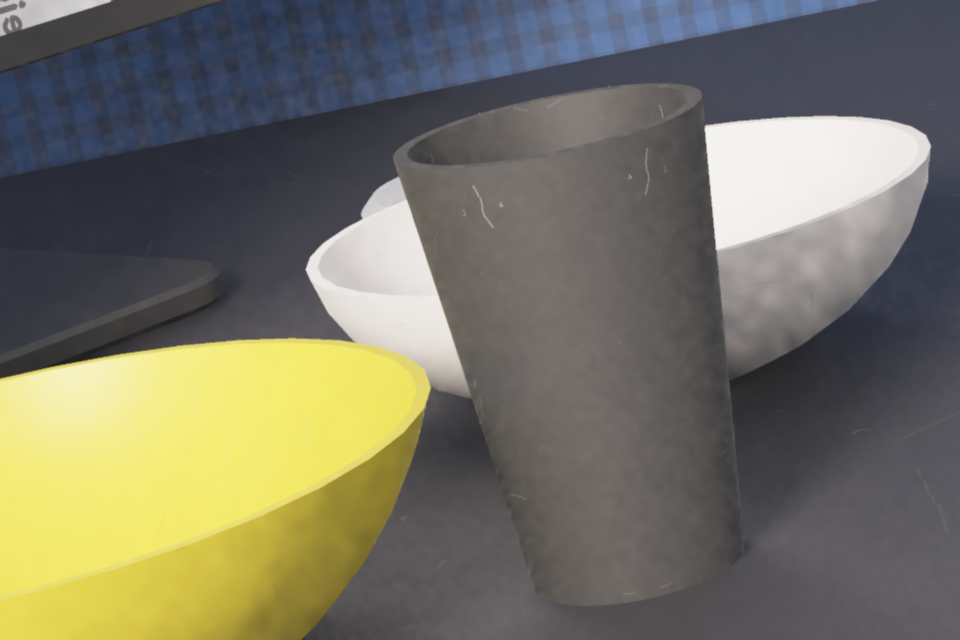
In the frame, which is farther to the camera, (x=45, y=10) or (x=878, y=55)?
(x=878, y=55)

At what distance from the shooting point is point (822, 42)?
4.327 ft

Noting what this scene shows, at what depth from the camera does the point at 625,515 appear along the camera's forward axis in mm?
726

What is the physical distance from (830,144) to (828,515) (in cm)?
21.0

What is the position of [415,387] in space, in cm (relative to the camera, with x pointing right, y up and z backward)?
(-1.4, -1.4, -73.5)

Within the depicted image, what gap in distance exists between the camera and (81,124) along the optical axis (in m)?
1.405

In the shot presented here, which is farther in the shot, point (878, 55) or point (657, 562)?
point (878, 55)

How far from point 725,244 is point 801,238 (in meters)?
0.128

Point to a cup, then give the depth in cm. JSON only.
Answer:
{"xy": [590, 331], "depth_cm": 71.3}

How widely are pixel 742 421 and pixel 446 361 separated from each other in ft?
0.243

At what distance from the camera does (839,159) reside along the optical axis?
37.30 inches

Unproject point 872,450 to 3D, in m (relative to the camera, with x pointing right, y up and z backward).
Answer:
(0.090, -0.030, -0.801)

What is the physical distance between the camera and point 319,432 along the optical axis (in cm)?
78.5

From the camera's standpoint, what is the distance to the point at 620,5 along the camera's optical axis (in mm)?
1387

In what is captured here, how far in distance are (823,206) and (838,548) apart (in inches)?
8.82

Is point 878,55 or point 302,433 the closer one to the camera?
point 302,433

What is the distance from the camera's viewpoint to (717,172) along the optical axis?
0.973 m

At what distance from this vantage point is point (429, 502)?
32.90 inches
